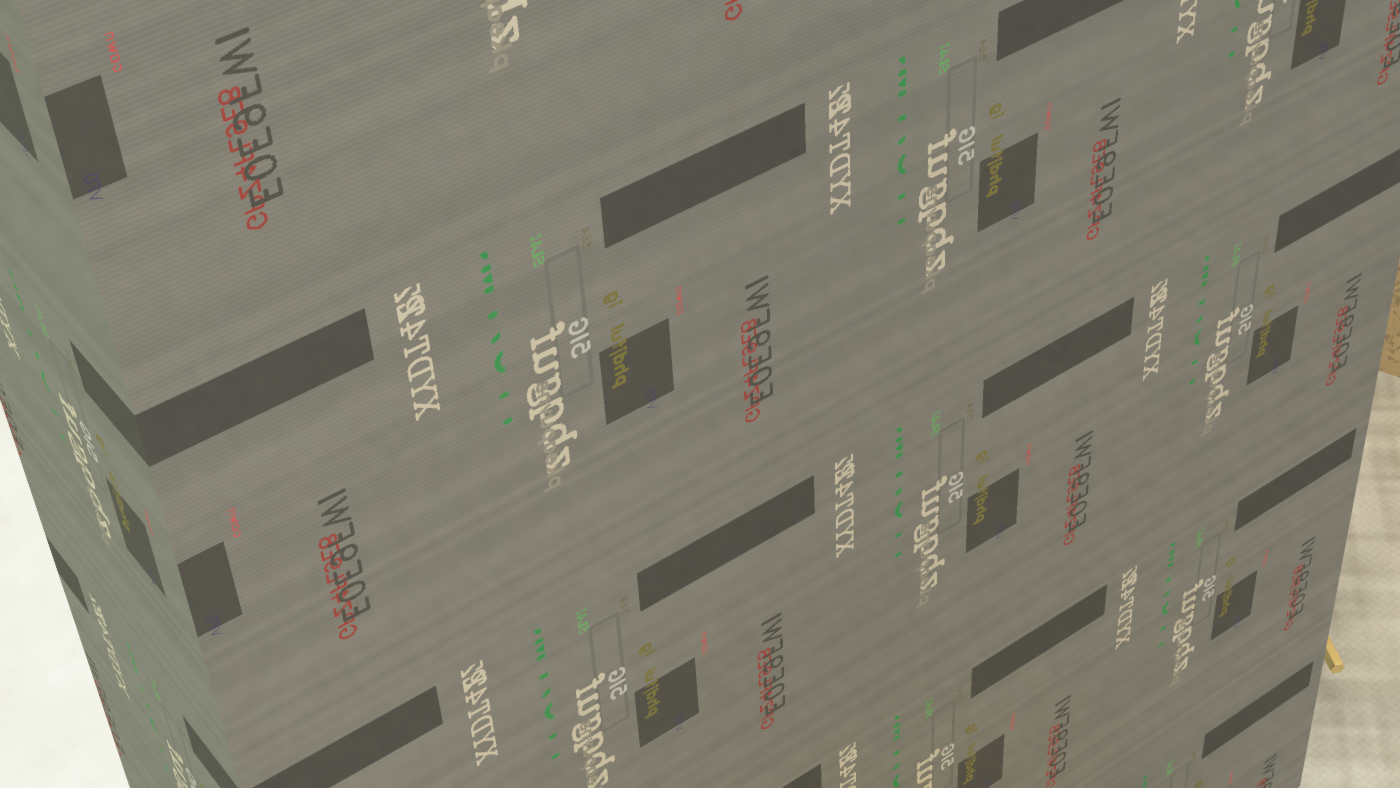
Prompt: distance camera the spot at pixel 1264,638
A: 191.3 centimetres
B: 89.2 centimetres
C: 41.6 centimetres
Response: C

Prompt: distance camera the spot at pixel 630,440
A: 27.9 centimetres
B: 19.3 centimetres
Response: A

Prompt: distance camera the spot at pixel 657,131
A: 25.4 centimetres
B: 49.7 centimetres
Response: A

